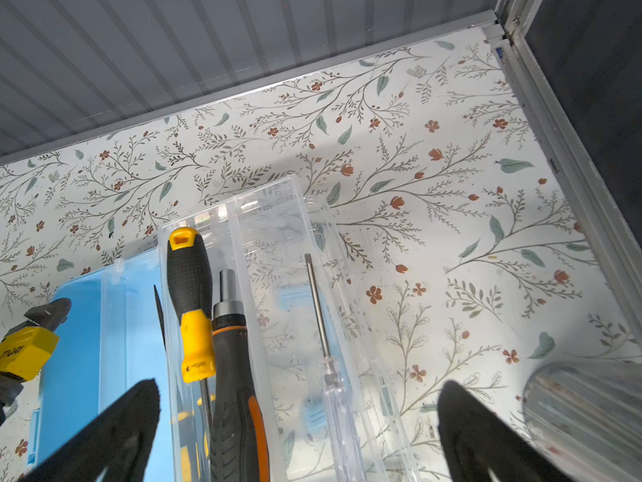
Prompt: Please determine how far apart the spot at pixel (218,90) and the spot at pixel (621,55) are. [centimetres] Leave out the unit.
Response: 51.6

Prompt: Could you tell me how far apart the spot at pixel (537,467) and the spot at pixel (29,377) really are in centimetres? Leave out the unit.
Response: 32.4

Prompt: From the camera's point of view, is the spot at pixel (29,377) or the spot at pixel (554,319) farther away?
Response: spot at pixel (554,319)

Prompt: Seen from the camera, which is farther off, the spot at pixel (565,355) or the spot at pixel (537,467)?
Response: spot at pixel (565,355)

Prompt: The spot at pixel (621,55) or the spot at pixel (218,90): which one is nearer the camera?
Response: spot at pixel (621,55)

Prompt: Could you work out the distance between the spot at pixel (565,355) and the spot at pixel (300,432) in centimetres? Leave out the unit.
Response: 25.0

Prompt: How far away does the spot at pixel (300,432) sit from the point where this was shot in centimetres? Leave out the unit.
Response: 28.2

